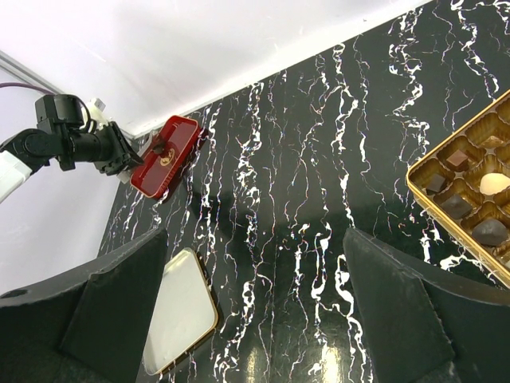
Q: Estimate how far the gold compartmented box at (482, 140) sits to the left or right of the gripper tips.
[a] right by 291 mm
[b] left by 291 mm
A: [a] right by 291 mm
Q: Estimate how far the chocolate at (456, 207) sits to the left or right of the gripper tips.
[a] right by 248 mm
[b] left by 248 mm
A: [a] right by 248 mm
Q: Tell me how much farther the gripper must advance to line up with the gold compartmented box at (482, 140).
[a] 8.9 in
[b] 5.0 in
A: [a] 8.9 in
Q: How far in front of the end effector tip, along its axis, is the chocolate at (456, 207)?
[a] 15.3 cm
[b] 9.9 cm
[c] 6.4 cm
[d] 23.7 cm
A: [a] 15.3 cm
